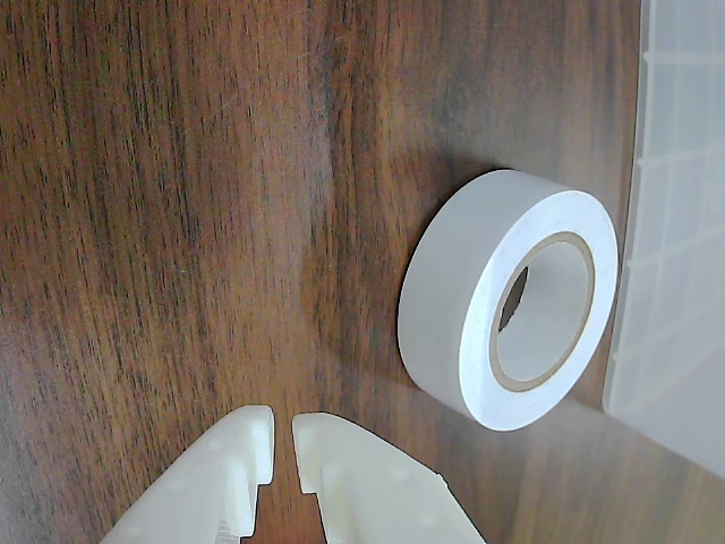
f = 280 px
Prompt: Depth reading at the spot at pixel (487, 145)? Tell me briefly.
Response: Close to 18.5 centimetres.

Prompt: is the camera less than 10 centimetres away from the spot at pixel (438, 237)
Return a boolean.
Response: false

Prompt: Is the spot at pixel (99, 169) further back in the scene than the spot at pixel (159, 458)? Return a boolean.
Response: false

Prompt: What is the Euclidean distance between the spot at pixel (159, 458) and the spot at pixel (99, 169)? Answer in a sentence.
Response: My estimate is 14.2 centimetres.

Prompt: Is the spot at pixel (479, 269) more distant from the camera than 8 centimetres? Return a boolean.
Response: true

Prompt: Measure the spot at pixel (438, 237) to the spot at pixel (60, 491), straight line. Answer in a sentence.
Response: It's about 23.4 centimetres.

Prompt: distance from camera to the spot at pixel (60, 491)? Answer in a sentence.
Response: It's about 12.8 centimetres away.

Prompt: Are the camera and the spot at pixel (117, 401) separated by more than 10 centimetres? Return a boolean.
Response: true

